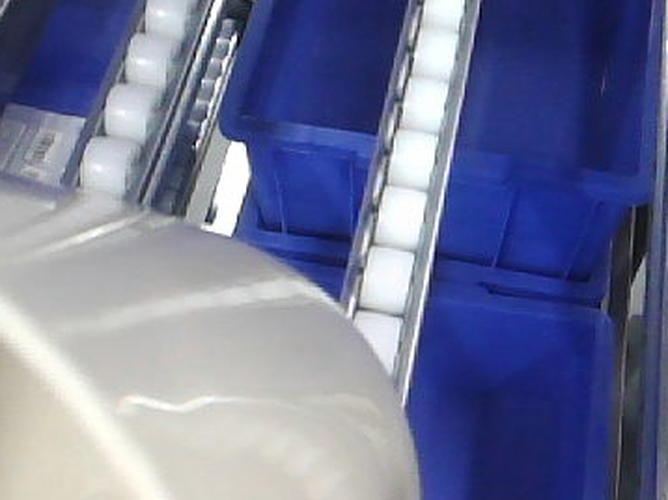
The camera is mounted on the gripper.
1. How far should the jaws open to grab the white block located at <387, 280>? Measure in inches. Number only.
0.9
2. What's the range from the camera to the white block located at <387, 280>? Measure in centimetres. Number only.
42.4
